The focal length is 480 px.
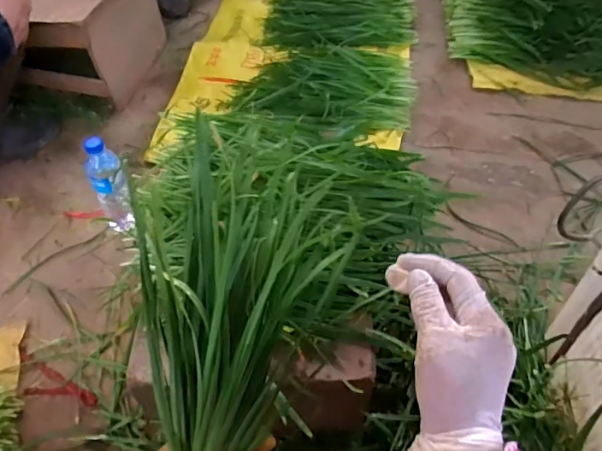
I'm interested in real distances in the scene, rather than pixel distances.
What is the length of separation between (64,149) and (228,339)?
914mm

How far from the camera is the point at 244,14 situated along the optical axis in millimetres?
1429

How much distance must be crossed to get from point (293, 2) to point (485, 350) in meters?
1.359

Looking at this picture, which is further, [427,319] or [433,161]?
[433,161]

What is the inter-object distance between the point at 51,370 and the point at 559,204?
96.6 cm

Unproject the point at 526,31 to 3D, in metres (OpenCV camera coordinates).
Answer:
(0.549, -0.475, 1.187)

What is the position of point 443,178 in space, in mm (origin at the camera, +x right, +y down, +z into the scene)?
(302, -99, 1025)

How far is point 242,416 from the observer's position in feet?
1.157

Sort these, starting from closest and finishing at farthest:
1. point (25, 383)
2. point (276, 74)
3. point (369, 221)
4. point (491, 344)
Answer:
point (491, 344), point (369, 221), point (25, 383), point (276, 74)

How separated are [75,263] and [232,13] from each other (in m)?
0.938

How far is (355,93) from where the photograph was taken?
1.090 meters

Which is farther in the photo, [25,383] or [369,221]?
[25,383]

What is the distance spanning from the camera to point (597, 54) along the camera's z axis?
1.156 m

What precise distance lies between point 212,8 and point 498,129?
3.181ft

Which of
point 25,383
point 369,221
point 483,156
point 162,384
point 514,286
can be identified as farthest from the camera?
point 483,156

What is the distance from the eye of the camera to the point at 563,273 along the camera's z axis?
2.803 feet

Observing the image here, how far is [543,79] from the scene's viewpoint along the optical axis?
1.180 meters

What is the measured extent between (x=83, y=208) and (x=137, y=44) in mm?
511

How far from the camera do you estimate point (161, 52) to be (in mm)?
1355

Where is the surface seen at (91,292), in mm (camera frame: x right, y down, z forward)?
(-381, 122, 853)

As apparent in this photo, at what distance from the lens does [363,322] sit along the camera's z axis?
580 millimetres

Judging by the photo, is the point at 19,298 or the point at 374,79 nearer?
the point at 19,298

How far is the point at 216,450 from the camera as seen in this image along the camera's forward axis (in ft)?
1.130
